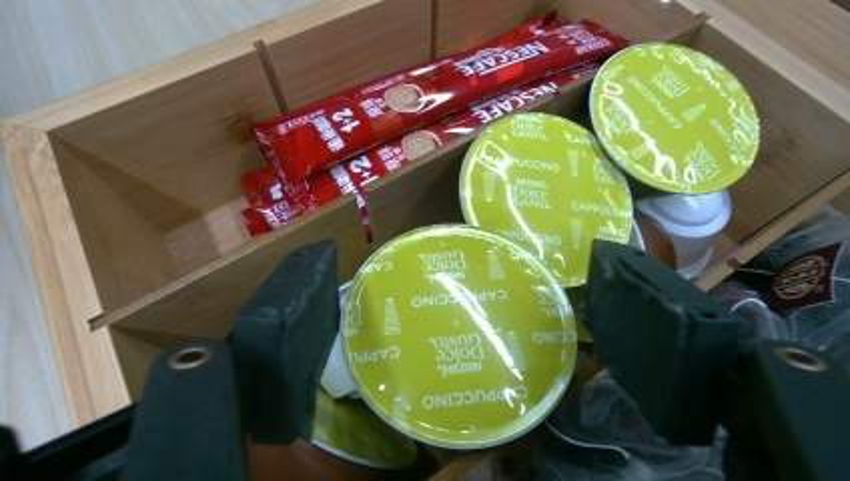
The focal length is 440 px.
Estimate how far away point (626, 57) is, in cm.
13.8
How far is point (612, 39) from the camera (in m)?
0.181
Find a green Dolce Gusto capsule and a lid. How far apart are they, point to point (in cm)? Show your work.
Green Dolce Gusto capsule: pixel (544, 189), depth ≈ 12.3 cm
Lid: pixel (458, 329), depth ≈ 8.5 cm
Offset in the image plane ≈ 4.2 cm
Depth offset = 12.3 − 8.5 = 3.8 cm
Straight-line distance = √(offset in the image plane² + depth offset²) = √(4.2² + 3.8²) = 5.7 cm
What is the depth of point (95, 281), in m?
0.107
